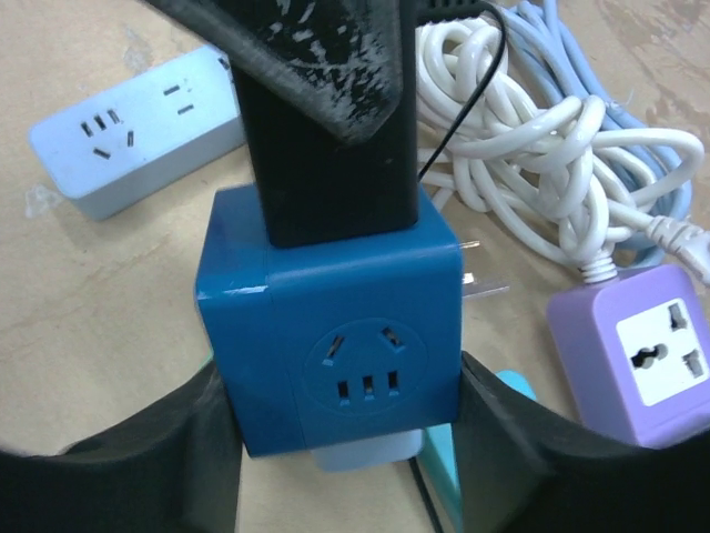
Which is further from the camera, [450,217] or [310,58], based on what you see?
[450,217]

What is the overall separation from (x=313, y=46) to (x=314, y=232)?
0.040 meters

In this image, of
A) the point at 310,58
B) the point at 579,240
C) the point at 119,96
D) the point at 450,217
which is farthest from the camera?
the point at 450,217

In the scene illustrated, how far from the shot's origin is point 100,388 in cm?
20.4

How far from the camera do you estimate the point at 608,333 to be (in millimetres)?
181

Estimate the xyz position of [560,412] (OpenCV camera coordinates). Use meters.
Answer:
(0.098, 0.070, 0.227)

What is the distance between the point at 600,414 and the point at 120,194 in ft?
0.746

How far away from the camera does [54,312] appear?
212mm

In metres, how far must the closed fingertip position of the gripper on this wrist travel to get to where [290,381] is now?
0.041

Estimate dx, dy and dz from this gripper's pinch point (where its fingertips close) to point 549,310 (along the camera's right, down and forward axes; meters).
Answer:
(0.085, -0.009, 0.060)

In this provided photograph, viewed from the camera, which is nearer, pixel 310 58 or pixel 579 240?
pixel 310 58

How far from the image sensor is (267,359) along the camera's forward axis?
10.5 cm

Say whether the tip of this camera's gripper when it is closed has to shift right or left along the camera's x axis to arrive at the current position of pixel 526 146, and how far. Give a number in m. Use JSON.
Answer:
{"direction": "right", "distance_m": 0.065}

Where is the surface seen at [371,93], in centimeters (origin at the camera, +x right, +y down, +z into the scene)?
(0.3, -2.9, 8.0)

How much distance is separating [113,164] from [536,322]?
0.211 meters

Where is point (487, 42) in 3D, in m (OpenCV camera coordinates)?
(0.050, -0.084, 0.181)

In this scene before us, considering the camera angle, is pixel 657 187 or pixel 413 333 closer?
pixel 413 333

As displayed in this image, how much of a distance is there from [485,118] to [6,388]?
8.98 inches

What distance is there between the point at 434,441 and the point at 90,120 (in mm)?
202

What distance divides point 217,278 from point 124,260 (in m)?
0.147

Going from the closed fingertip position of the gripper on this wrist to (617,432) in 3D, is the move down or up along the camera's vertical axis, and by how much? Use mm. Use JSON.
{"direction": "down", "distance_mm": 37}

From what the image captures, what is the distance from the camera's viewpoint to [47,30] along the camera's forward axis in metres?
0.260

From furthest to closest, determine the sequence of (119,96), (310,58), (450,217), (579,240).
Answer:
(450,217) → (119,96) → (579,240) → (310,58)

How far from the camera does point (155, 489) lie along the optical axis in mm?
65

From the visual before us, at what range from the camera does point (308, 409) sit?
0.376ft

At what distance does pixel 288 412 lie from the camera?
0.375 ft

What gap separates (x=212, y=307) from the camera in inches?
3.84
